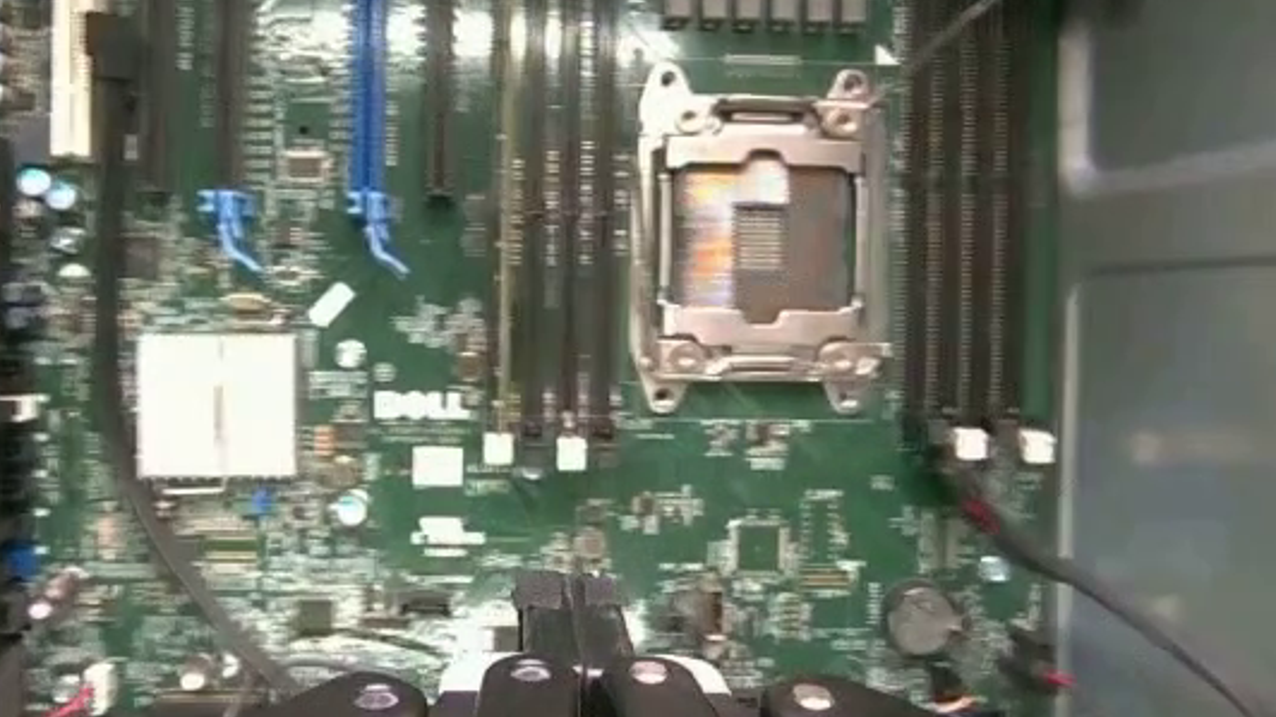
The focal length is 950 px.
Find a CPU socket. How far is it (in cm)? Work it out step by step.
Position in the image: (756, 245)
Endpoints: (760, 97), (760, 380)
Span in pixels = 380 - 97 = 283 px
Actual span ≈ 8.4 cm
Distance = focal length * actual span / span in pixels = 950 * 8.4 / 283 = 28.2 cm
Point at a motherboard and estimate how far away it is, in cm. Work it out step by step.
Position in the image: (572, 238)
Endpoints: (18, 217), (1049, 214)
Span in pixels = sqrt((1049 - 18)^2 + (217 - 214)^2) = 1031 px
Actual span ≈ 30.3 cm
Distance = focal length * actual span / span in pixels = 950 * 30.3 / 1031 = 27.9 cm
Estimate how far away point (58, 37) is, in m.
0.260
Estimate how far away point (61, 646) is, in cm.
27.6
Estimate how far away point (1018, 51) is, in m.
0.285
